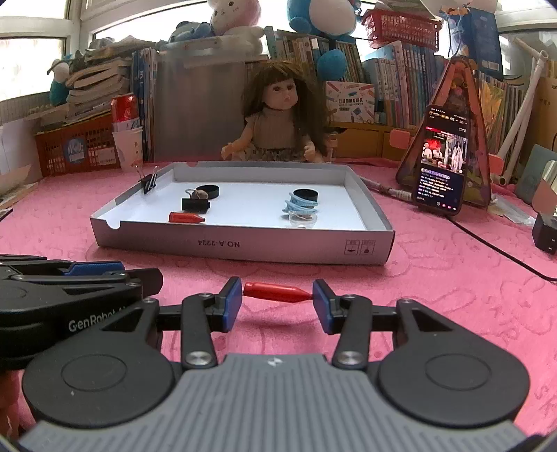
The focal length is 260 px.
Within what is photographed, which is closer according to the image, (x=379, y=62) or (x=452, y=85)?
(x=452, y=85)

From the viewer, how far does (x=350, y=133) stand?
55.8cm

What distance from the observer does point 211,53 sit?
512 millimetres

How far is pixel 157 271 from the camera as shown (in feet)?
0.562

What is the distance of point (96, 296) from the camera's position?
0.254 ft

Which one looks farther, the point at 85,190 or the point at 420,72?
the point at 420,72

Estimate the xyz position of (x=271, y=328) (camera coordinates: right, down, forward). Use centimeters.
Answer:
(-0.3, 7.2, 16.4)

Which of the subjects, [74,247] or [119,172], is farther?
[119,172]

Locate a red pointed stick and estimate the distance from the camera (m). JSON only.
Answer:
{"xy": [275, 291], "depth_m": 0.152}

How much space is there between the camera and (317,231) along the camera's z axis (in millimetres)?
209

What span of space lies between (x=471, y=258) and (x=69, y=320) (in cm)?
32.9

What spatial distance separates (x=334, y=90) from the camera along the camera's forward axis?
0.529 metres

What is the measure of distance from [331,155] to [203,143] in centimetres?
29.5

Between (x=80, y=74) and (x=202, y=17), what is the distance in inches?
16.04

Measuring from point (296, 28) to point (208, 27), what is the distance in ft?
0.726

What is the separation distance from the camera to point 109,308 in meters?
0.083

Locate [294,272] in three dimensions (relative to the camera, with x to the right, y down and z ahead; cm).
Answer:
(1.6, 4.4, 21.7)

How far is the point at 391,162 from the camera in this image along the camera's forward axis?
0.544 metres
